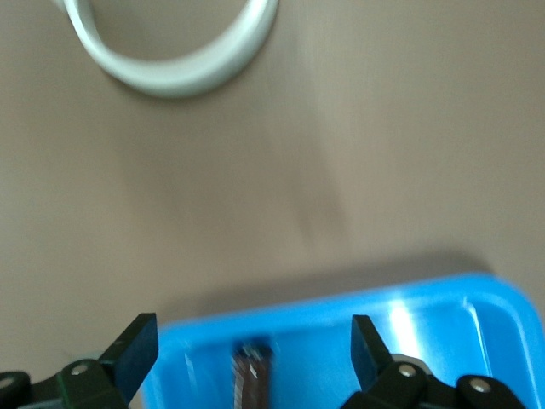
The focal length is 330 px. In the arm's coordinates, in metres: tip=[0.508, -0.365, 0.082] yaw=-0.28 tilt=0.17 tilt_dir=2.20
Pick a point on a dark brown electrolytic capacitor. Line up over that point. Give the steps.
Dark brown electrolytic capacitor: at (252, 360)
Spot straight below the gripper: (277, 293)
Offset right in the picture ≈ -0.014 m
Offset up in the picture ≈ -0.039 m
Picture right, in the arm's axes = (cos(yaw), sin(yaw)) = (cos(-0.28), sin(-0.28)) = (0.961, -0.276)
Picture up, in the arm's axes = (-sin(yaw), cos(yaw)) = (0.276, 0.961)
Move = offset right × picture right + offset up × picture up = -0.014 × (0.961, -0.276) + (-0.039) × (0.276, 0.961) = (-0.024, -0.034) m
Goal = tip + move = (0.508, -0.365) + (-0.024, -0.034) = (0.484, -0.399) m
Distance to move = √((-0.024)² + (-0.034)²) = 0.042 m
Lined up before moving (within 0.02 m)? 0.042 ≥ 0.02, so no
